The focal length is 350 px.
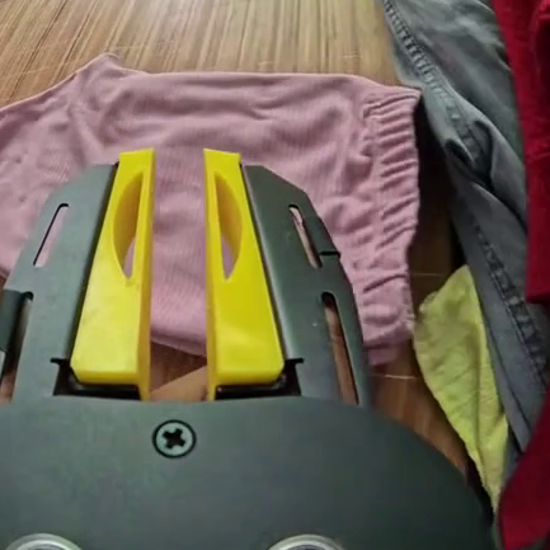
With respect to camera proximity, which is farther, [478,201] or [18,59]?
[18,59]

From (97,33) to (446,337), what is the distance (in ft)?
1.974

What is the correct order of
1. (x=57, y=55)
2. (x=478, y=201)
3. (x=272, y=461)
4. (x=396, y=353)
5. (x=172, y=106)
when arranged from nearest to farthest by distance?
1. (x=272, y=461)
2. (x=478, y=201)
3. (x=396, y=353)
4. (x=172, y=106)
5. (x=57, y=55)

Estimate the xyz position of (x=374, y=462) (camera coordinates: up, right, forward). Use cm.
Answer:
(-3.1, 1.7, 5.6)

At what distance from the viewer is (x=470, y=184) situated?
21.9 cm

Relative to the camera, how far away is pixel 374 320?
0.756 feet

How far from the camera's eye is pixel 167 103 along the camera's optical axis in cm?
32.5

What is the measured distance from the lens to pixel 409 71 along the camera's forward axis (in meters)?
0.275

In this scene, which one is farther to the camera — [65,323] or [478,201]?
[478,201]

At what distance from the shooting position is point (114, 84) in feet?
1.112

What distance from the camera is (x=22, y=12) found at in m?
0.500

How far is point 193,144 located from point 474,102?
244 mm

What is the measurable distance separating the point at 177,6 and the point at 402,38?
1.077ft

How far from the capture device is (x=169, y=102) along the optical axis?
0.325 metres

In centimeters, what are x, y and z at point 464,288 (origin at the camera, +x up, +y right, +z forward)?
(-1.7, 13.6, 24.7)

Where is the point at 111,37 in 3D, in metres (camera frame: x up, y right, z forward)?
(0.344, -0.234, 0.399)

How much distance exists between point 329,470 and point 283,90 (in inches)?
12.53

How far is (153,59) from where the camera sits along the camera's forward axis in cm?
37.2

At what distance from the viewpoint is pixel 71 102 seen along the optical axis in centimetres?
34.1

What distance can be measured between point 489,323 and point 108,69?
0.457 metres

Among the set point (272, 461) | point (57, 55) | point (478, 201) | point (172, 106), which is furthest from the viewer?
point (57, 55)

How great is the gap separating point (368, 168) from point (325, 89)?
9.1cm

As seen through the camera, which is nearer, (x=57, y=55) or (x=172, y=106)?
(x=172, y=106)
